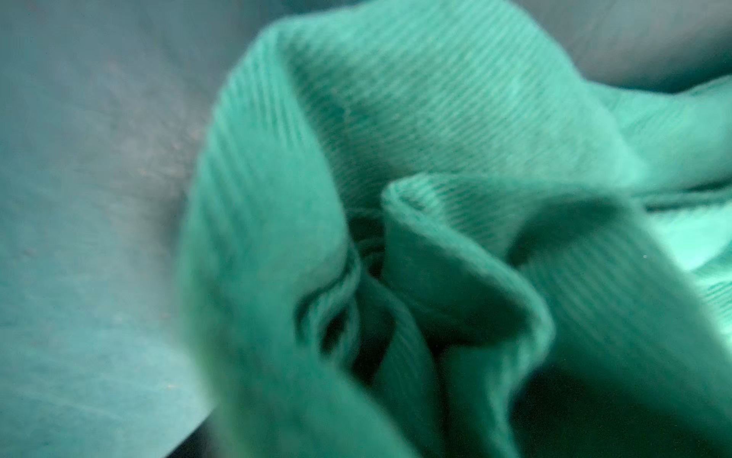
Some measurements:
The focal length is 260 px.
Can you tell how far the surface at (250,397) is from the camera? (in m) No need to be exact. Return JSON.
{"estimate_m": 0.05}
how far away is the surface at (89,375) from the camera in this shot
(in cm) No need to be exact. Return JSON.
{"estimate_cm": 8}
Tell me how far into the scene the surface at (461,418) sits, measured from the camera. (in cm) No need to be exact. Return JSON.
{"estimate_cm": 6}
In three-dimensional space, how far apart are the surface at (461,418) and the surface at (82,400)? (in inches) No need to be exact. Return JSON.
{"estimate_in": 5}
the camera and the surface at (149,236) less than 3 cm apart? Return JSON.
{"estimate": false}
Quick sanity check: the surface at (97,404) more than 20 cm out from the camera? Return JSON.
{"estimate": false}
